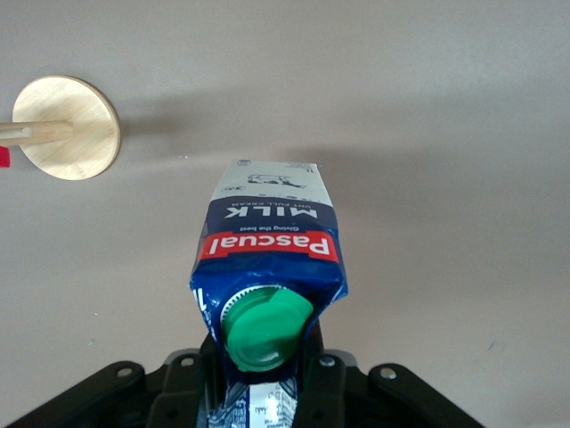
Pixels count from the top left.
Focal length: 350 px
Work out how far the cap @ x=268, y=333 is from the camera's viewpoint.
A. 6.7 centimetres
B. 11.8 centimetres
B. 11.8 centimetres
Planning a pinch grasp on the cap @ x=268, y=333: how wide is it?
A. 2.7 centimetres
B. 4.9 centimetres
A. 2.7 centimetres
